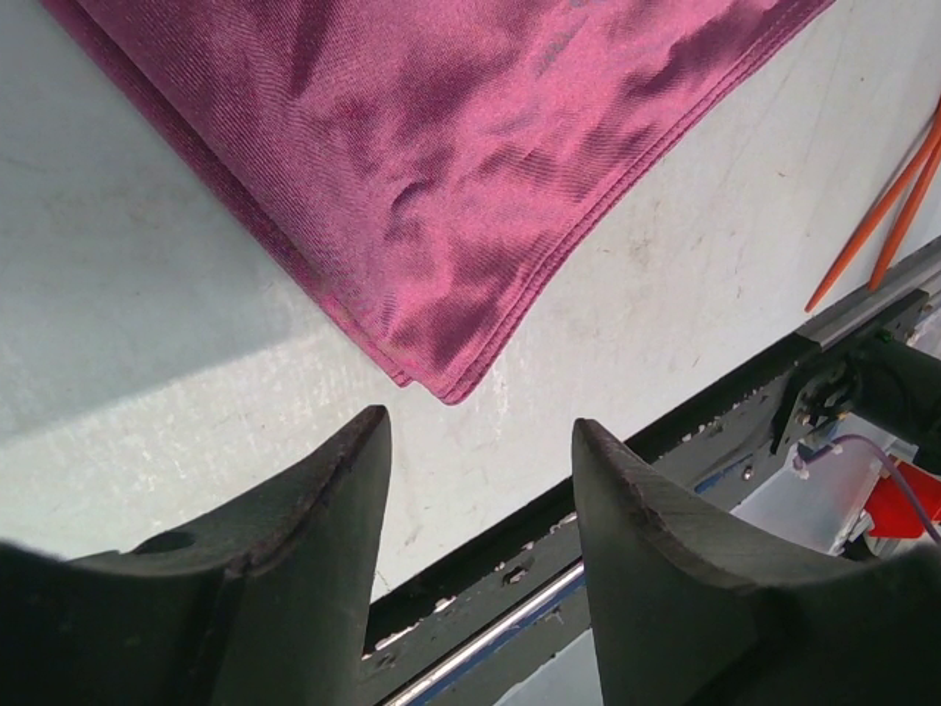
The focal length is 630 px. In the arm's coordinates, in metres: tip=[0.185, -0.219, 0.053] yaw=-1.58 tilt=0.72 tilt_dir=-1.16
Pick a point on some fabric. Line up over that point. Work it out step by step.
Fabric: at (421, 136)
Going straight down, the gripper lands at: (402, 366)
Gap right in the image: about 0.015 m
Gap up in the image: about 0.057 m
Image right, in the arm's axes = (cos(yaw), sin(yaw)) = (cos(-1.58), sin(-1.58)) = (-0.009, -1.000)
Image up, in the arm's axes = (-sin(yaw), cos(yaw)) = (1.000, -0.009)
Move = gap right * image right + gap up * image up = 0.015 * (-0.009, -1.000) + 0.057 * (1.000, -0.009) = (0.057, -0.016) m
New position = tip + move = (0.185, -0.219) + (0.057, -0.016) = (0.242, -0.235) m
Distance to move = sqrt(0.057^2 + (-0.016)^2) = 0.059 m
Lined up already (within 0.02 m)? 0.059 >= 0.02, so no
